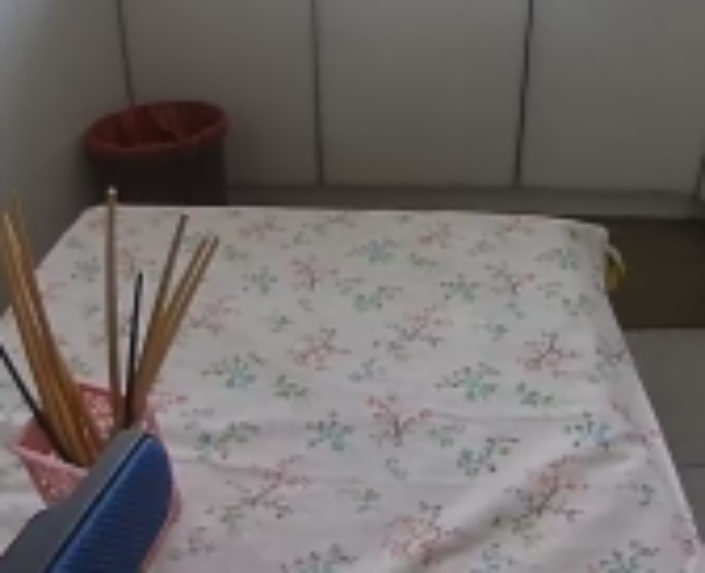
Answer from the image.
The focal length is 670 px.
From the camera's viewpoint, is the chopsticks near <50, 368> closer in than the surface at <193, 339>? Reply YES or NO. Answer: YES
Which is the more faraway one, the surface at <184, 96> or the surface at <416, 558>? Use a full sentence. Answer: Seen from the camera, of the surface at <184, 96> and the surface at <416, 558> the further one is the surface at <184, 96>.
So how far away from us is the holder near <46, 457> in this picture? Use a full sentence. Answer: From where the picture was taken, the holder near <46, 457> is about 0.369 m away.
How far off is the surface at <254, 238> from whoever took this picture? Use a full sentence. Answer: Measured from the camera, the surface at <254, 238> is 0.747 m away.
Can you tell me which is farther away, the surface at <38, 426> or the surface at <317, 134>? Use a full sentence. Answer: Of the surface at <38, 426> and the surface at <317, 134>, the one farther from the camera is the surface at <317, 134>.
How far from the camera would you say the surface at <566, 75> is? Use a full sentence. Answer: The scene depth at the surface at <566, 75> is 1.192 m.
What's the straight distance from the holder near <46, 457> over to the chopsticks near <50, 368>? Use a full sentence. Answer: A straight line from the holder near <46, 457> to the chopsticks near <50, 368> would be 0.063 m long.
